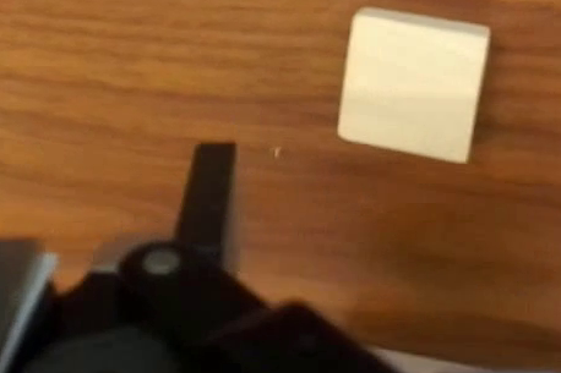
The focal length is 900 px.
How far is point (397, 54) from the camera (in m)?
0.215
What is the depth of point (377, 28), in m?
0.215
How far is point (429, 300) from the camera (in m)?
0.236
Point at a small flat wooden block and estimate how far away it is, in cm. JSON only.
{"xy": [413, 89], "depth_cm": 21.5}
